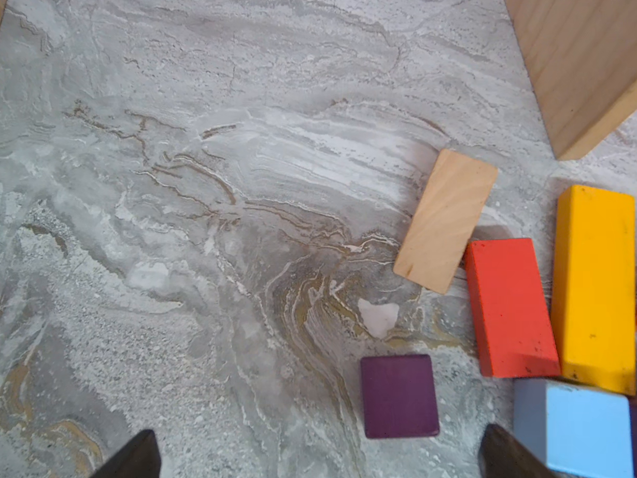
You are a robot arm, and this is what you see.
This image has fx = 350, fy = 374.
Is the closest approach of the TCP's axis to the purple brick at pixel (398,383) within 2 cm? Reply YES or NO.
NO.
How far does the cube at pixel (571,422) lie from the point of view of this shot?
13.4 cm.
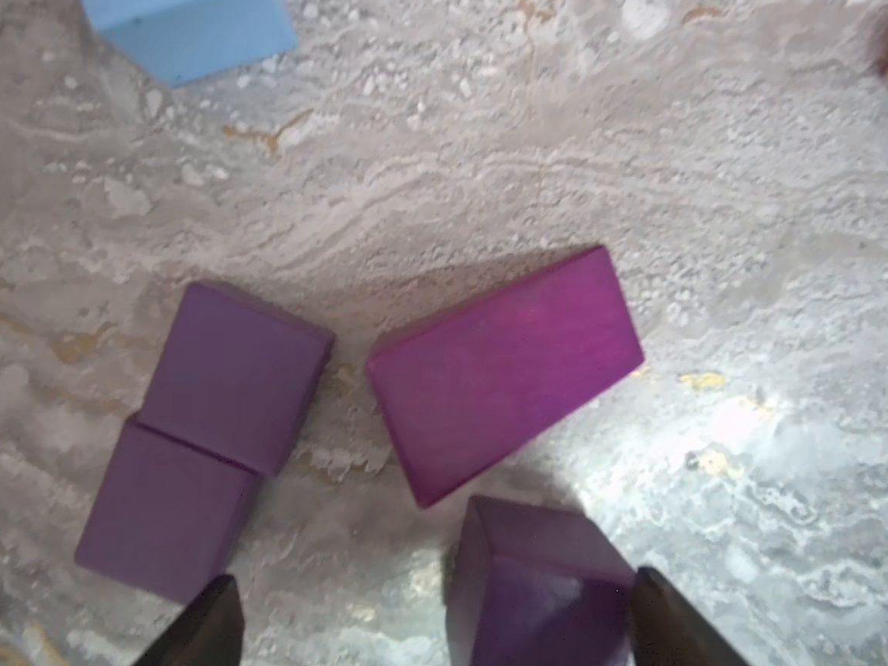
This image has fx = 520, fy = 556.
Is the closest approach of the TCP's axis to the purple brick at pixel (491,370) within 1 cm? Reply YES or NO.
NO.
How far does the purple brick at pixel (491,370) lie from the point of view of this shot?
10.5 cm.
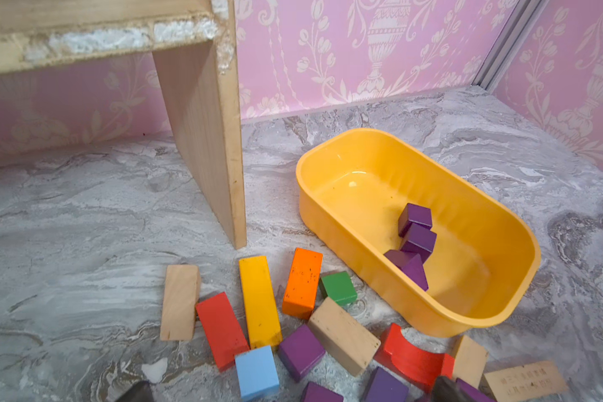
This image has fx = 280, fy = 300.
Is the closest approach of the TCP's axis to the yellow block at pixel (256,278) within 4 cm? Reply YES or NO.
NO.
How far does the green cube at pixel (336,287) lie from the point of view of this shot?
29.0 cm.
